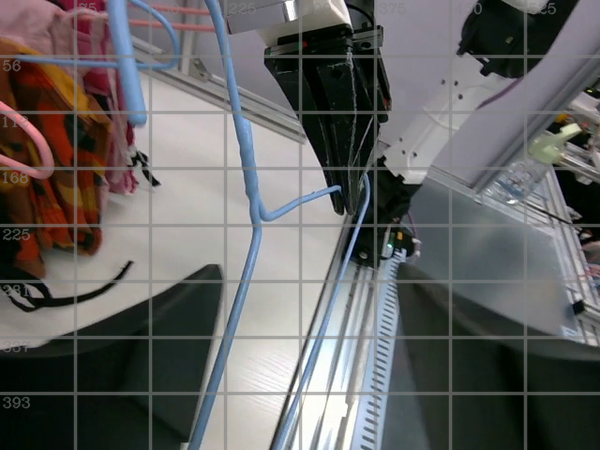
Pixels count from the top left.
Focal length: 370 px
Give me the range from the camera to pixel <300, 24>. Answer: Around 22.2 centimeters
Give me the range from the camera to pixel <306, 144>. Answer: Around 81.9 centimeters
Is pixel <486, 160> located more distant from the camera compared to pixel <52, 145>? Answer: Yes
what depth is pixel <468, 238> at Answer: Around 78.9 centimeters
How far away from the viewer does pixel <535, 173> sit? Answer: Around 87.8 centimeters
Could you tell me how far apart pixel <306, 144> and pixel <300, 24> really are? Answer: Around 60.0 centimeters
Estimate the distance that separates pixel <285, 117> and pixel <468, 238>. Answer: Around 47.9 centimeters
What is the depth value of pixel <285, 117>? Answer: Around 80.7 centimeters
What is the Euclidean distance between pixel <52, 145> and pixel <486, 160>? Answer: Around 85.9 centimeters
